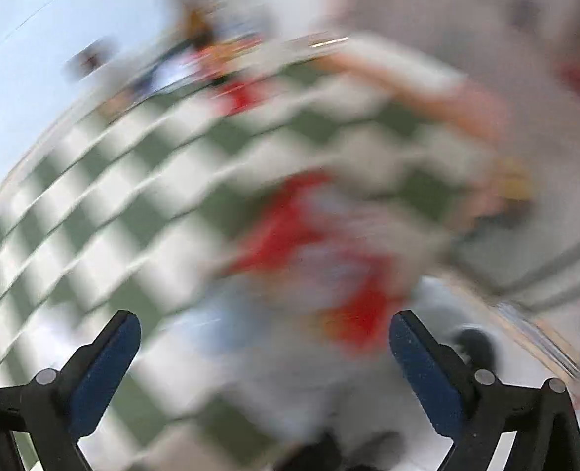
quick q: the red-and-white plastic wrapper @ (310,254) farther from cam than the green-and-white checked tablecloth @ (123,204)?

no

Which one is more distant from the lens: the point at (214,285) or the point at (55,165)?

I think the point at (55,165).

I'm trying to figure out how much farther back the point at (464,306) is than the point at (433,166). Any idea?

About 0.655 m further away.

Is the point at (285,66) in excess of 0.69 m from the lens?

no

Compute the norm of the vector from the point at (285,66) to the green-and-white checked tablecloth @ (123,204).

Best guess: 0.316 m.

